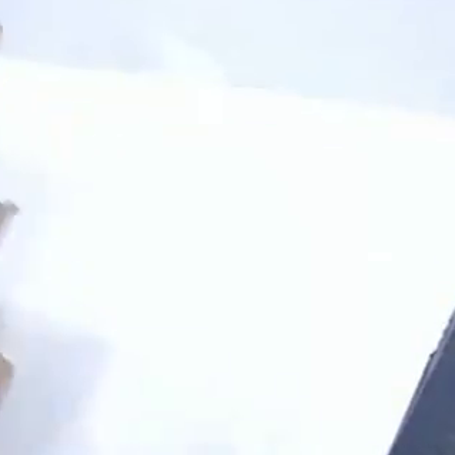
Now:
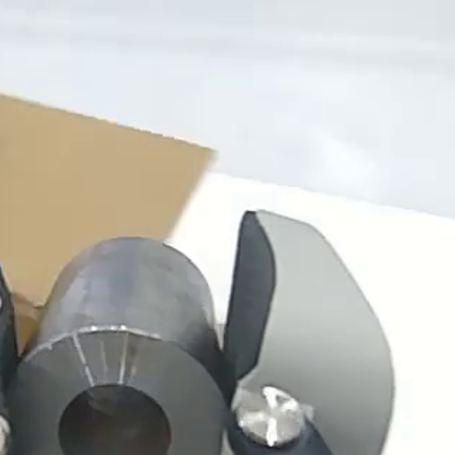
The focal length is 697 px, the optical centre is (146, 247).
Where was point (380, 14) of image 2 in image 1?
out of view
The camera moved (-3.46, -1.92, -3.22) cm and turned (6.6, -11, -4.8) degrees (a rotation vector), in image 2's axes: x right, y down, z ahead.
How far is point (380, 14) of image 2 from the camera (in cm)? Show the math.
In image 1: out of view, so can't triangulate
Depth: about 156.4 cm
